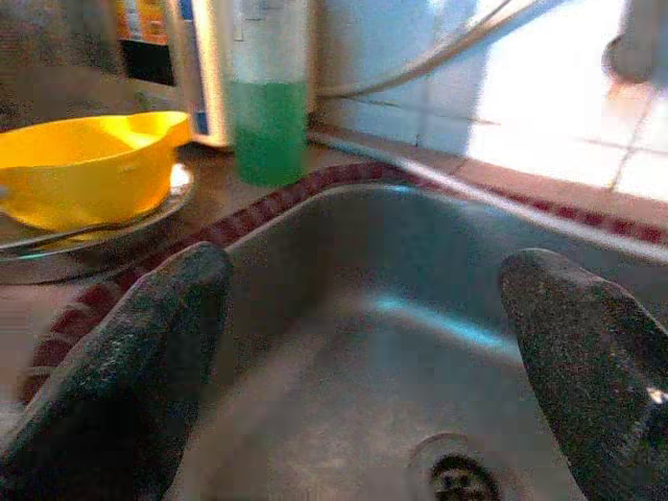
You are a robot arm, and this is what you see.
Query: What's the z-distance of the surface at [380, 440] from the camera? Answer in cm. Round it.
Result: 33 cm.
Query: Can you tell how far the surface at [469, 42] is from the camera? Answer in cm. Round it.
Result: 38 cm.
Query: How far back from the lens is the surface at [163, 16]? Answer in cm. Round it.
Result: 34 cm.
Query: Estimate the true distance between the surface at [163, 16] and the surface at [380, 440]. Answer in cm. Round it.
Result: 38 cm.
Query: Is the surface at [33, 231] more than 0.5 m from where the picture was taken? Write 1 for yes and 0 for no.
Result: 0
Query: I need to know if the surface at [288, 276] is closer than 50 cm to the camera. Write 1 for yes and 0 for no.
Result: 1
